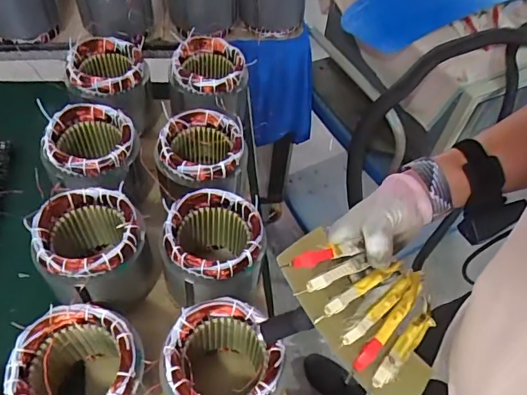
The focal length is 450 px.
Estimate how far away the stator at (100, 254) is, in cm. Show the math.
Edge pixels: (30, 250), (152, 251)
Real size ≈ 18.5 cm
Apparent size = √((152 − 30)² + (251 − 250)²) = 122 px
Depth = focal length × real size ÷ apparent size = 450 × 18.5 ÷ 122 = 68.2 cm
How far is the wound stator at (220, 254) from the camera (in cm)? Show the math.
Edge pixels: (213, 188), (213, 299)
Real size ≈ 17.2 cm
Apparent size = 299 − 188 = 111 px
Depth = focal length × real size ÷ apparent size = 450 × 17.2 ÷ 111 = 69.7 cm
